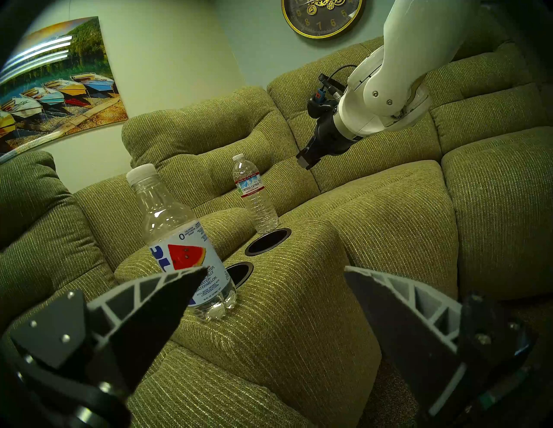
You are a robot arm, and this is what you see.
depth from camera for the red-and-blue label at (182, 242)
23.0 cm.
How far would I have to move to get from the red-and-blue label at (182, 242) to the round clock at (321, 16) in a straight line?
172.3 cm.
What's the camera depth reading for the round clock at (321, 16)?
120.2 cm.
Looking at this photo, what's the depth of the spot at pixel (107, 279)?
51.7 cm.
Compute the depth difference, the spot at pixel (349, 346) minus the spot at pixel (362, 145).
-53.8 cm.
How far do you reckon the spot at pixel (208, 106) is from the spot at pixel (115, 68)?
72.6 cm.
